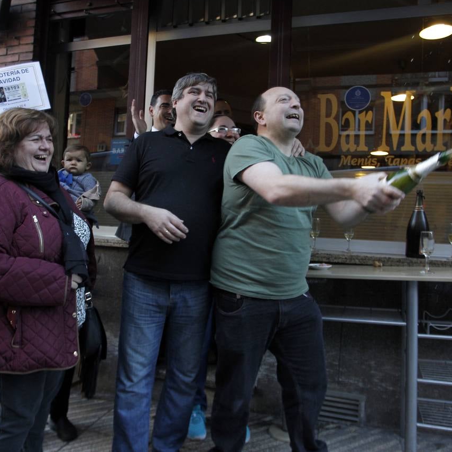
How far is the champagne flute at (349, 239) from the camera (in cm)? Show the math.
Edges: (348, 228), (348, 252)
Physical size ~ 17.5 cm
Apparent size = 252 - 228 = 24 px
Focal length ~ 500 px
Depth = focal length * physical size / apparent size = 500 * 17.5 / 24 = 364.6 cm
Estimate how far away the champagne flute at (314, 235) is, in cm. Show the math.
Edges: (317, 217), (312, 252)
Physical size ~ 24.1 cm
Apparent size = sqrt((317 - 312)**2 + (252 - 217)**2) = 35 px
Depth = focal length * physical size / apparent size = 500 * 24.1 / 35 = 344.3 cm
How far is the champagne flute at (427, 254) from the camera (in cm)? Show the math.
Edges: (428, 230), (425, 273)
Physical size ~ 26.1 cm
Apparent size = sqrt((428 - 425)**2 + (273 - 230)**2) = 43 px
Depth = focal length * physical size / apparent size = 500 * 26.1 / 43 = 303.5 cm
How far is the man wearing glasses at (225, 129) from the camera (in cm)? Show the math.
Edges: (210, 124), (240, 136)
Physical size ~ 20.3 cm
Apparent size = sqrt((240 - 210)**2 + (136 - 124)**2) = 32 px
Depth = focal length * physical size / apparent size = 500 * 20.3 / 32 = 317.2 cm
